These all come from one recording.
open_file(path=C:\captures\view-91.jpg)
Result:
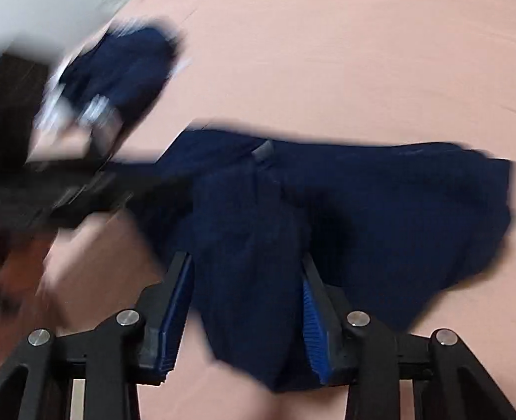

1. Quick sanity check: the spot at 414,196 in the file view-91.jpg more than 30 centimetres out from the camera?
no
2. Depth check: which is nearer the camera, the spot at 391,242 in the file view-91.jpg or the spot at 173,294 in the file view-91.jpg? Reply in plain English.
Between the spot at 391,242 in the file view-91.jpg and the spot at 173,294 in the file view-91.jpg, the lens is nearest to the spot at 173,294 in the file view-91.jpg.
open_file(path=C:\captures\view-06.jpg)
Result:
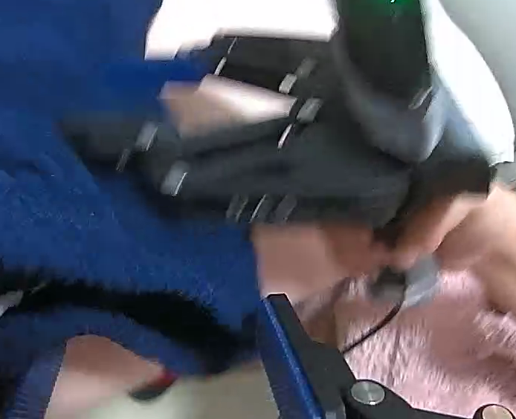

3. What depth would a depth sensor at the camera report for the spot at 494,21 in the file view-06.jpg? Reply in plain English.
The z-distance from the camera to the spot at 494,21 in the file view-06.jpg is 80.3 centimetres.
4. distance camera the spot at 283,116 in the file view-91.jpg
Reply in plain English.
The distance between the lens and the spot at 283,116 in the file view-91.jpg is 24.8 centimetres.
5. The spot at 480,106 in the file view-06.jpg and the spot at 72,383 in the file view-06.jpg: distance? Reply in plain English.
Measured in 3D, the distance from the spot at 480,106 in the file view-06.jpg to the spot at 72,383 in the file view-06.jpg is 69.8 centimetres.
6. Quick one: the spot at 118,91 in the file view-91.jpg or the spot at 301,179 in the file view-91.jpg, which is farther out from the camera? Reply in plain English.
Of the spot at 301,179 in the file view-91.jpg and the spot at 118,91 in the file view-91.jpg, the one farther from the camera is the spot at 118,91 in the file view-91.jpg.
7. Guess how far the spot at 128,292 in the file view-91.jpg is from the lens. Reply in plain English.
The image puts the spot at 128,292 in the file view-91.jpg at a depth of 21.2 centimetres.
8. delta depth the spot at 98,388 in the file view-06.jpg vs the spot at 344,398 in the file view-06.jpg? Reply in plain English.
The camera's distance to the spot at 98,388 in the file view-06.jpg is greater than its distance to the spot at 344,398 in the file view-06.jpg by 7.6 centimetres.
